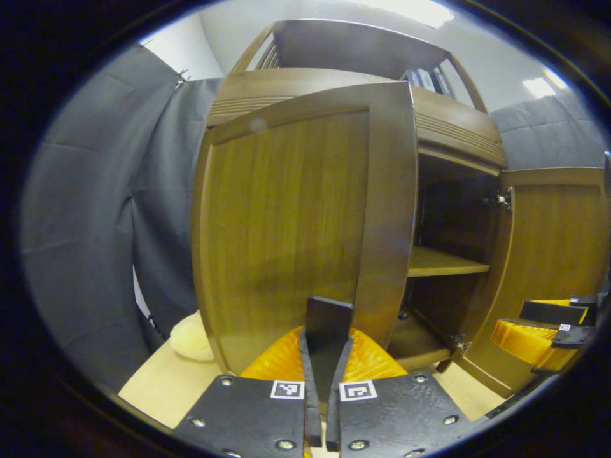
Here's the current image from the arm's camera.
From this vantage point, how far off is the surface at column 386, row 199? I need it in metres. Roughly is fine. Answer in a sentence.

From where the picture was taken, the surface at column 386, row 199 is about 0.14 m away.

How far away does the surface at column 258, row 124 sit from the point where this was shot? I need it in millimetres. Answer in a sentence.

The distance between the lens and the surface at column 258, row 124 is 206 mm.

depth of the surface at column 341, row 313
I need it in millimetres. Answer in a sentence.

In this image, the depth of the surface at column 341, row 313 is roughly 109 mm.

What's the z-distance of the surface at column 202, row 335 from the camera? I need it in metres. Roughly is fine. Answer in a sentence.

The depth of the surface at column 202, row 335 is 0.41 m.

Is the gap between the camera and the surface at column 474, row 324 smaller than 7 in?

No

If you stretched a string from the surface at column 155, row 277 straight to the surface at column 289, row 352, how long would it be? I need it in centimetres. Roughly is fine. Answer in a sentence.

The straight-line distance between the surface at column 155, row 277 and the surface at column 289, row 352 is 92 cm.

